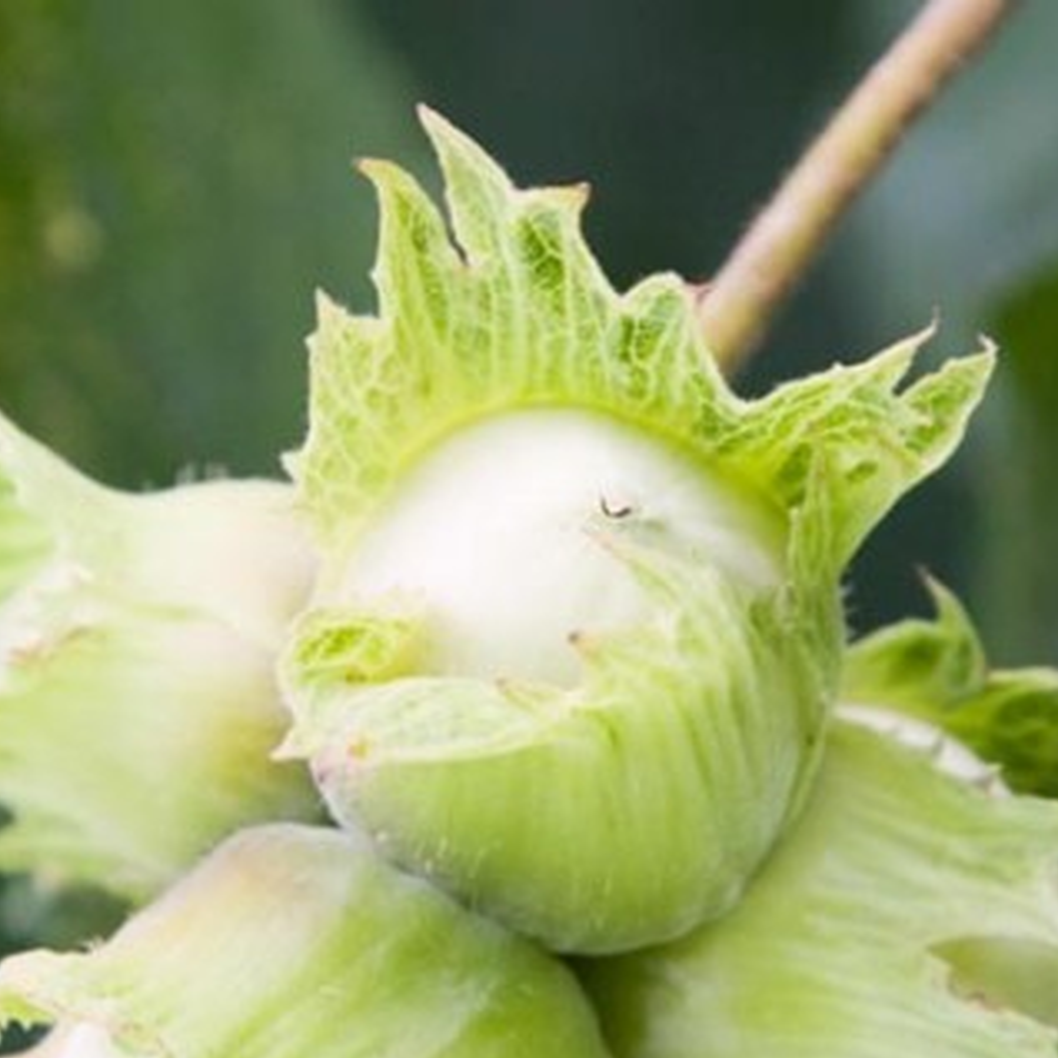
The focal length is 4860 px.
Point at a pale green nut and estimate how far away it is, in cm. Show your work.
Position in the image: (573, 570)
Edges: (540, 191), (613, 949)
Span in the image = sqrt((613 - 540)^2 + (949 - 191)^2) = 762 px
Actual span ≈ 2.9 cm
Distance from the camera = focal length * actual span / span in the image = 4860 * 2.9 / 762 = 18.5 cm
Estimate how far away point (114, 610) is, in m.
0.196
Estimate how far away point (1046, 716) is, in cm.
19.6
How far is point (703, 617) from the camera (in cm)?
18.2
